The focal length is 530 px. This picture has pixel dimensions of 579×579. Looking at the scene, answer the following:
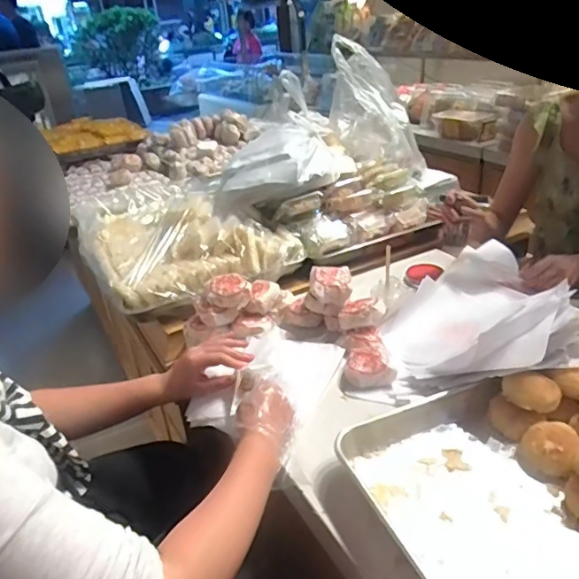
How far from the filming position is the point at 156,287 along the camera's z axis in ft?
3.209

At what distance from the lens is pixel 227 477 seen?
56.7cm

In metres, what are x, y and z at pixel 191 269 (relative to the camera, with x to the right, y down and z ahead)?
(-0.183, -0.037, 1.006)

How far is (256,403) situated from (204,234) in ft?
1.587

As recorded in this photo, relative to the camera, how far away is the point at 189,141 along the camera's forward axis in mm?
1704

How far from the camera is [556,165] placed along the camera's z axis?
41.81 inches

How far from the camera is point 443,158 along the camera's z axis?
220.5cm

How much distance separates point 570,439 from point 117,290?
0.763 metres

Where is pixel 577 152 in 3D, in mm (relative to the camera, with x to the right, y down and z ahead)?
(561, -266, 1026)

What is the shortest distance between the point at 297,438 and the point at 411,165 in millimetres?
924

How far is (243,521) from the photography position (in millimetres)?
540

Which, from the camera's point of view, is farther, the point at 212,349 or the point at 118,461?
the point at 118,461

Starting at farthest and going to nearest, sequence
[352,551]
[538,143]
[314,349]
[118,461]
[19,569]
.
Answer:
[538,143] > [118,461] > [314,349] > [352,551] > [19,569]

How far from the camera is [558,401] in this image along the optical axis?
637 mm

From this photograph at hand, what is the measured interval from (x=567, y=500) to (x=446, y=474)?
0.420ft

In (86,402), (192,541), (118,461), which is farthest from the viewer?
(118,461)

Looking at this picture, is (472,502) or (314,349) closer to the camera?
(472,502)

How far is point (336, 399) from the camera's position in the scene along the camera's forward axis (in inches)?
29.78

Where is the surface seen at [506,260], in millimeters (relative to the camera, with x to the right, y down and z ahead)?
(378, -50, 916)

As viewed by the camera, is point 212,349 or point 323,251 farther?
point 323,251

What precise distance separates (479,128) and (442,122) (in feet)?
0.566

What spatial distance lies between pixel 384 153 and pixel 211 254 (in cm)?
61.0

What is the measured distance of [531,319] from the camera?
0.689 meters
